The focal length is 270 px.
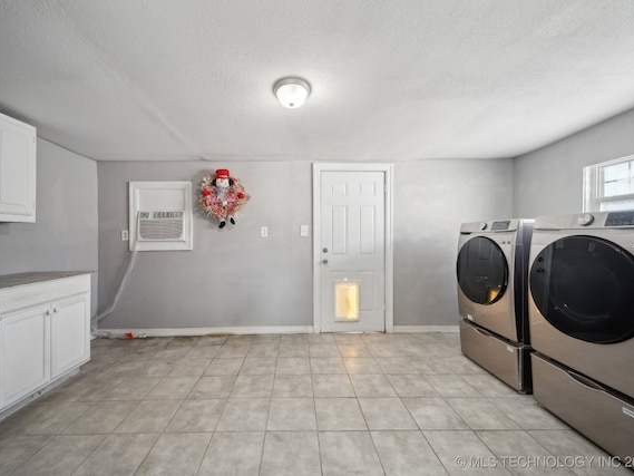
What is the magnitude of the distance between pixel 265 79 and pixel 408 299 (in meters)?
2.75

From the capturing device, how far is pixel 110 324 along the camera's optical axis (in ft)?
9.70

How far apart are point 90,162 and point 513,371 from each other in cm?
443

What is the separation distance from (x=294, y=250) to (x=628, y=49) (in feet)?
8.99

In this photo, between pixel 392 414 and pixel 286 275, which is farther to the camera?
pixel 286 275

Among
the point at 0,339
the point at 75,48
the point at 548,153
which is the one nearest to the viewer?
the point at 75,48

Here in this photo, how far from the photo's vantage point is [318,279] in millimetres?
3190

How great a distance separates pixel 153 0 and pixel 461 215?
11.0 feet

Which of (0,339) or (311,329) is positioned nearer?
(0,339)

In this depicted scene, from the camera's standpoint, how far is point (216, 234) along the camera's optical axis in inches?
122

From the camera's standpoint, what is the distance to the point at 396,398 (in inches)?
76.5

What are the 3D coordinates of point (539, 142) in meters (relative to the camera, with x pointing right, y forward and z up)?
(2.14, 2.76, 0.93)

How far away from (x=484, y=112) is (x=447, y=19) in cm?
110

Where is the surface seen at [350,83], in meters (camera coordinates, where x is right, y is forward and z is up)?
(0.19, 1.64, 0.93)

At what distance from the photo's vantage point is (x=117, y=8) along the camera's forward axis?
108cm

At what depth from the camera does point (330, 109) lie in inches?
77.7

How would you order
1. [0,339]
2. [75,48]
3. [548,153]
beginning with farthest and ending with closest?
1. [548,153]
2. [0,339]
3. [75,48]

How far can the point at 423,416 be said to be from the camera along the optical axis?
1.76 meters

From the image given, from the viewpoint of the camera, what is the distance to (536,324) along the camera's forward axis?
5.98 ft

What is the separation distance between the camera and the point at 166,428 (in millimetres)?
1574

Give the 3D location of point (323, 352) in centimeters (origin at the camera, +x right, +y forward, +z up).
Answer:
(5, 266, -112)

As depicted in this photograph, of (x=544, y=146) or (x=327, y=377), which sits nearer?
(x=327, y=377)

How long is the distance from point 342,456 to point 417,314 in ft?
7.04
